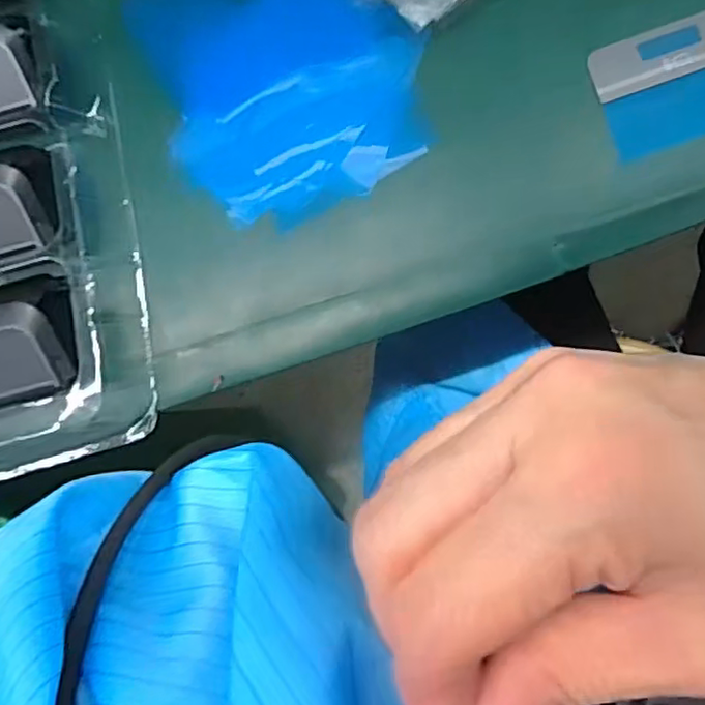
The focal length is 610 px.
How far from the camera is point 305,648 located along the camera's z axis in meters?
0.140

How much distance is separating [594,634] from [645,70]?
0.215 metres

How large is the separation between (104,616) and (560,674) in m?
0.110

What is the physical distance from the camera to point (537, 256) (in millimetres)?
237

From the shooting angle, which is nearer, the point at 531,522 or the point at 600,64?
the point at 531,522

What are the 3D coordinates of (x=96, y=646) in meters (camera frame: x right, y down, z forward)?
(-0.053, 0.064, 0.167)

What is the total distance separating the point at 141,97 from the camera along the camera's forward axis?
0.934 feet

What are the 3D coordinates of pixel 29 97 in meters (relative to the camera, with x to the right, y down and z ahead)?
(-0.127, -0.109, 0.276)

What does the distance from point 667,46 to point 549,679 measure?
0.235m

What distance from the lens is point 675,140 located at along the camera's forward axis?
0.712ft

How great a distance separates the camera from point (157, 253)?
0.285 metres

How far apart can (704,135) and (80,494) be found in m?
0.244

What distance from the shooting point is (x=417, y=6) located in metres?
0.238

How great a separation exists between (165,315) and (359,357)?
119 mm

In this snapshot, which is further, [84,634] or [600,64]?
[600,64]

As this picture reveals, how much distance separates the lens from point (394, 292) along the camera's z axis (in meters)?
0.256

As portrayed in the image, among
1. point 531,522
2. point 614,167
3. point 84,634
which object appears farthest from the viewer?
point 614,167

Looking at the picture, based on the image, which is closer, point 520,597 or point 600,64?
point 520,597

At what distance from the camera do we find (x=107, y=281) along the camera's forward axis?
289 millimetres

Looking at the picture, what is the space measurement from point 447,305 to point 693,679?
0.164 m

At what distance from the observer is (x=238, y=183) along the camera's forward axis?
27.2 cm

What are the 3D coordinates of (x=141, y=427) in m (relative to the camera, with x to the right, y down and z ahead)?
(-0.079, 0.026, 0.283)

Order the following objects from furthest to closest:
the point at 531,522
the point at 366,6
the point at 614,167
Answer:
the point at 366,6 → the point at 614,167 → the point at 531,522
